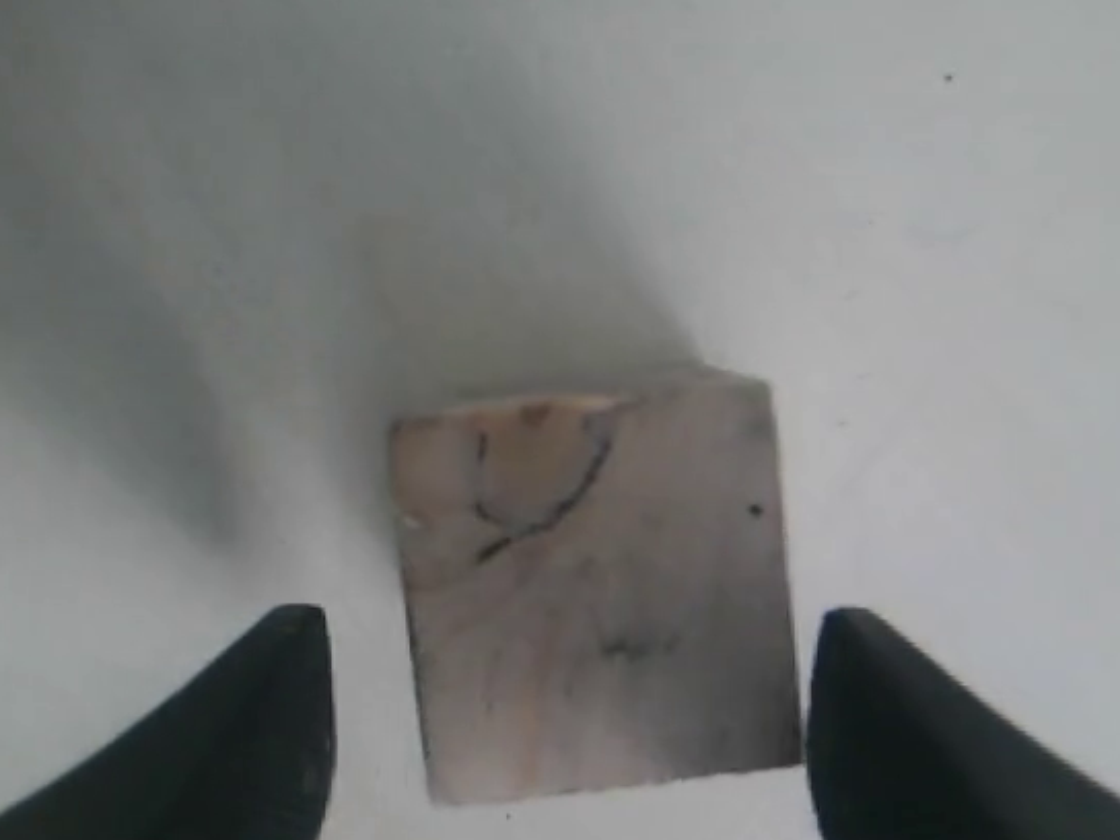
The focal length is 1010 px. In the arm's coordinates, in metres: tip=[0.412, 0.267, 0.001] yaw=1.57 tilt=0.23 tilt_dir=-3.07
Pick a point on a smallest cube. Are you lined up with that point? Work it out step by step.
Smallest cube: pixel (598, 604)
Going straight down, the gripper lands at: (564, 667)
Error right in the picture ≈ 0.003 m
Error up in the picture ≈ 0.014 m
Picture right, in the arm's axes = (cos(yaw), sin(yaw)) = (cos(1.57), sin(1.57)) = (0.001, 1.000)
Picture up, in the arm's axes = (-sin(yaw), cos(yaw)) = (-1.000, 0.001)
Move = error right * picture right + error up * picture up = 0.003 * (0.001, 1.000) + 0.014 * (-1.000, 0.001) = (-0.014, 0.003) m
New position = tip + move = (0.412, 0.267) + (-0.014, 0.003) = (0.398, 0.270) m
Length of the move = sqrt((-0.014)^2 + 0.003^2) = 0.014 m
Lined up (within 0.02 m)? 0.014 < 0.02, so yes
